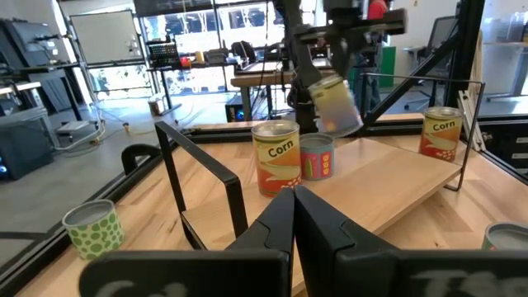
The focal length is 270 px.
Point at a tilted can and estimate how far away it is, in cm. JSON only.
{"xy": [335, 105], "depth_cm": 46.5}
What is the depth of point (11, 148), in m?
2.546
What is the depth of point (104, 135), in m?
3.579
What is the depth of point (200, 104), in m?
4.193
